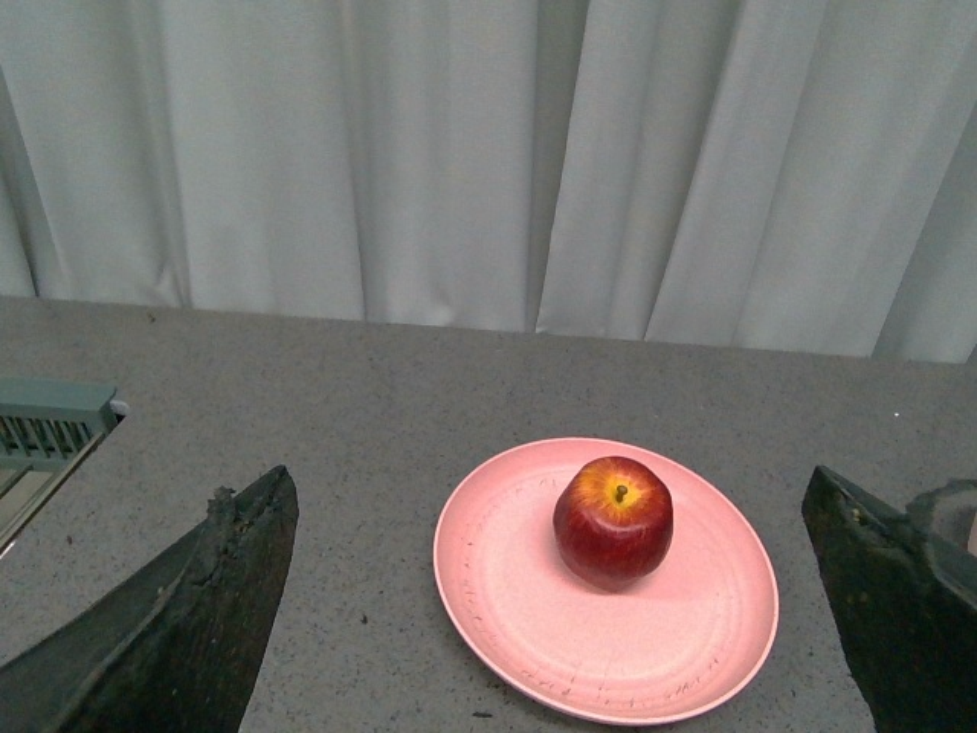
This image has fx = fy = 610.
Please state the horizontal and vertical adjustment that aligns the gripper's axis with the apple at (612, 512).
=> Right by 6.9 centimetres, down by 19.9 centimetres.
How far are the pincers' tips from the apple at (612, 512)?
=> 29.7 centimetres.
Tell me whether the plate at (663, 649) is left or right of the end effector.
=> Right.
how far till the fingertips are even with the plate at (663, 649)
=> 16.4 centimetres.
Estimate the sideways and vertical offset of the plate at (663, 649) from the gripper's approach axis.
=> Right by 10.0 centimetres, down by 27.2 centimetres.
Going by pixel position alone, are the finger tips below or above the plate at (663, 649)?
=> Above.
